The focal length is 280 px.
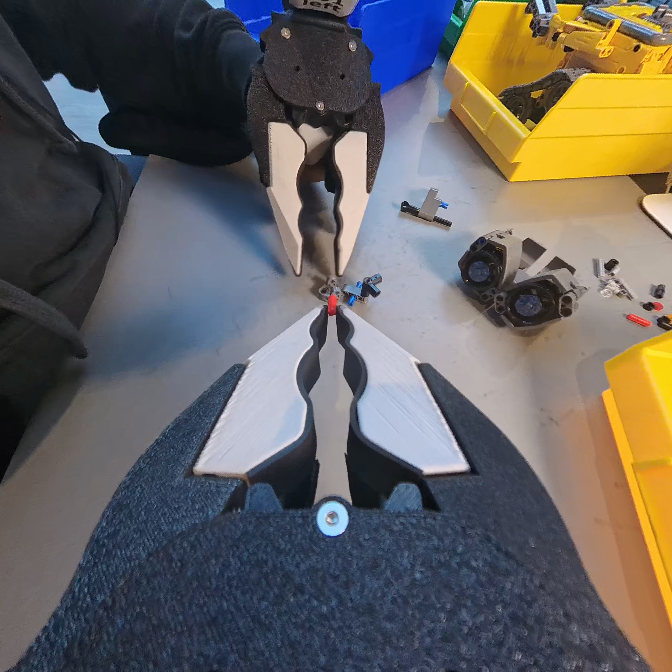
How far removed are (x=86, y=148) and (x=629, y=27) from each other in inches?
19.77

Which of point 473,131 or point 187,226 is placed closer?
point 187,226

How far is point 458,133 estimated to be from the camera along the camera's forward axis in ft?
1.260

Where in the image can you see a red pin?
(331, 305)

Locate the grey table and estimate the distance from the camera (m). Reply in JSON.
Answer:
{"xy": [203, 276], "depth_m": 0.235}

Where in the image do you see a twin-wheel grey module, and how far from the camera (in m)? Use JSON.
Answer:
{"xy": [516, 287], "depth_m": 0.208}

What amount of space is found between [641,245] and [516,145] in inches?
6.45

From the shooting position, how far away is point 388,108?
40.8 cm

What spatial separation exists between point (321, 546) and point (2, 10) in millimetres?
442

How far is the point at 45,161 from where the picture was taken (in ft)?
0.643

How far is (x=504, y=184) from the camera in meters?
0.331

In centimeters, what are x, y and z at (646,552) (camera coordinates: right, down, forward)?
(17.3, 12.1, 15.7)

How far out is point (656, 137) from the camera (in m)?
0.309

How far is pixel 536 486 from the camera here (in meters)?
0.061

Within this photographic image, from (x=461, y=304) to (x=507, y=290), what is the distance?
3.5 cm

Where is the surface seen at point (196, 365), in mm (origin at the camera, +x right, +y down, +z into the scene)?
(-97, 21, 196)

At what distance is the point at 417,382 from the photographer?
0.288 ft

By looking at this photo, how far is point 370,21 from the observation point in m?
0.313

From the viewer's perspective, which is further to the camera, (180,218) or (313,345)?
(180,218)

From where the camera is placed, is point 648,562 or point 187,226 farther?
point 187,226
